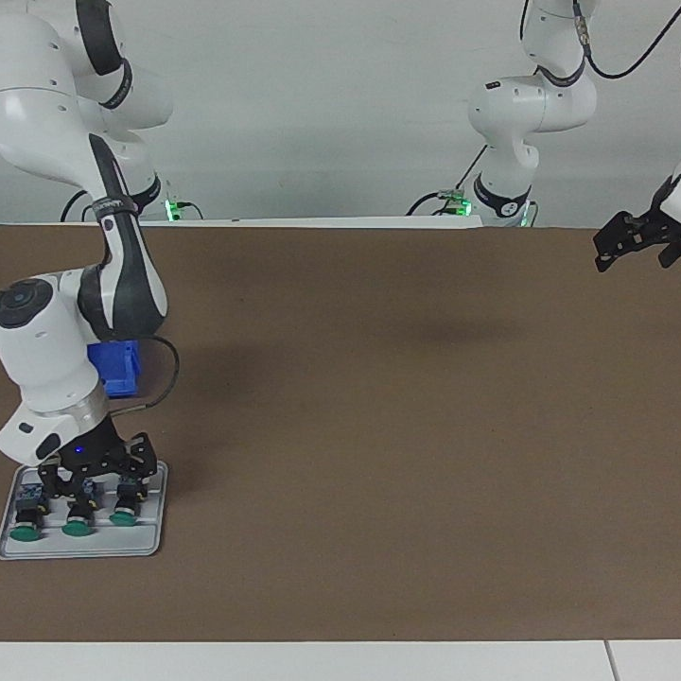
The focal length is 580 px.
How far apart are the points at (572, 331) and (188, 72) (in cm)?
121.6
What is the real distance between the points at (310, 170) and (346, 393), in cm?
109.1
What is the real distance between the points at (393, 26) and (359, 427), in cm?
112.2
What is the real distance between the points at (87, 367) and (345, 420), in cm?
45.4
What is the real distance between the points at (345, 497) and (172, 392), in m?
0.348
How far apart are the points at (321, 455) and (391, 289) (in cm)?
37.7
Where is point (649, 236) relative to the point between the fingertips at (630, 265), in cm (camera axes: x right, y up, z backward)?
-2.1, 2.4, 8.1
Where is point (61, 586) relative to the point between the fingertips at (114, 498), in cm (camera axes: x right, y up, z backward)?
-7.4, -12.3, 0.5
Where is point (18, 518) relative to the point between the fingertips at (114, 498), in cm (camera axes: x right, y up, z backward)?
-15.1, -3.6, -2.7
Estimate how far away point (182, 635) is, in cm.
78.5
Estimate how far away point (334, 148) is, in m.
1.826
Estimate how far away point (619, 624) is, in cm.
79.9
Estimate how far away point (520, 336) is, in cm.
108.3
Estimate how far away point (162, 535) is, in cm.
86.1
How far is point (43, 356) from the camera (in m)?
0.617
